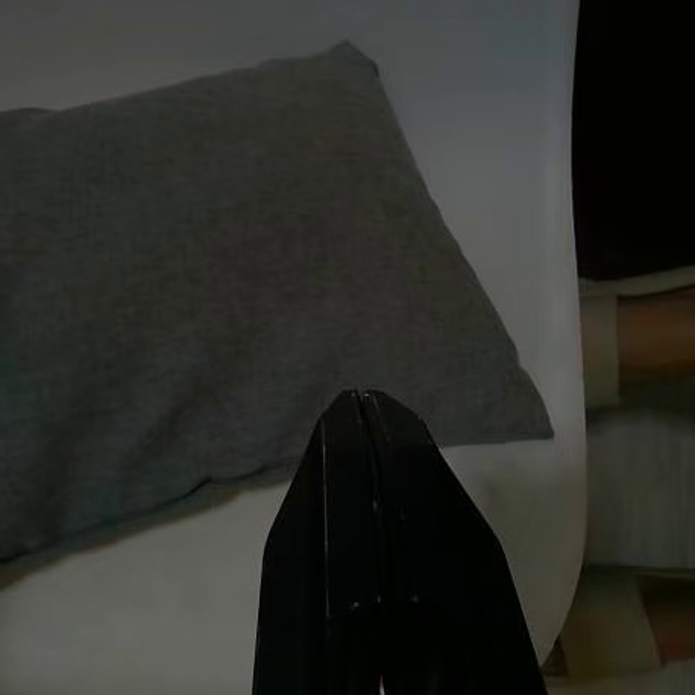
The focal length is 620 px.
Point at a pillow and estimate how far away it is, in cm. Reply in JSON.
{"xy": [103, 311], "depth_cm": 26.4}
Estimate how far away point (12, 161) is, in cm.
28.7
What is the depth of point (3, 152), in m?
0.29
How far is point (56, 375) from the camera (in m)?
0.26
